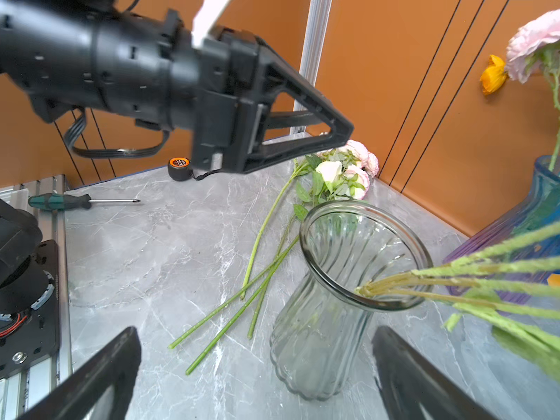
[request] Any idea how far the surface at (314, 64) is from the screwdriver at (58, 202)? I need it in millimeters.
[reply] 766 mm
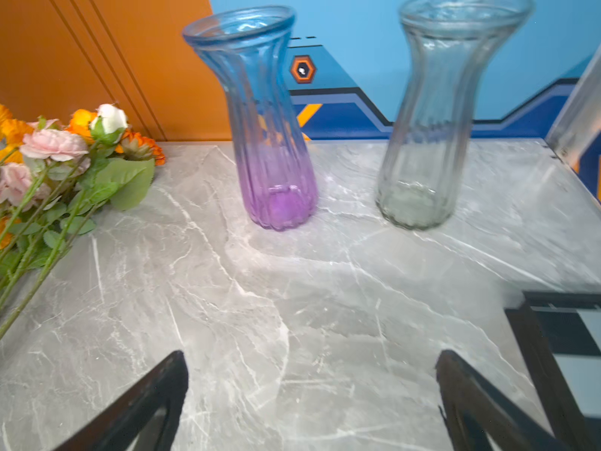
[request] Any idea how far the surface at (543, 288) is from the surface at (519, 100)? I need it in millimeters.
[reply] 318 mm
